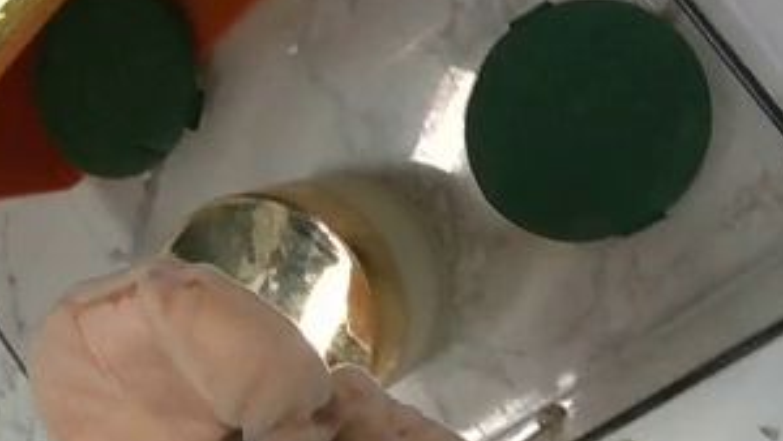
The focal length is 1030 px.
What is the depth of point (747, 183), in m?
0.22
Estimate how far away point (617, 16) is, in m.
0.21
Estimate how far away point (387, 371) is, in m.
0.22
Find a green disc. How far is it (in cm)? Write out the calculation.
Position in the image: (591, 95)
Edge pixels: (468, 121), (711, 121)
Span in pixels = 711 − 468 = 243 px
True span ≈ 5.0 cm
Depth = focal length × true span / span in pixels = 1030 × 5.0 / 243 = 21.2 cm
